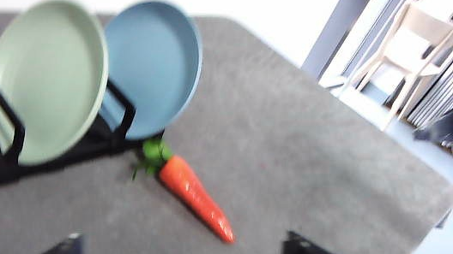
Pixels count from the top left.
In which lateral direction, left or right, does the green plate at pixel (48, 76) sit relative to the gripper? left
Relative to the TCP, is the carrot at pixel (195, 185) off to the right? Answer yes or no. Yes
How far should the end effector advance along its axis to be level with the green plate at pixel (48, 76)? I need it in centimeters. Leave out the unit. 39.2
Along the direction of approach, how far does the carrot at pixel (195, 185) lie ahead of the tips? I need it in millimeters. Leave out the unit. 373
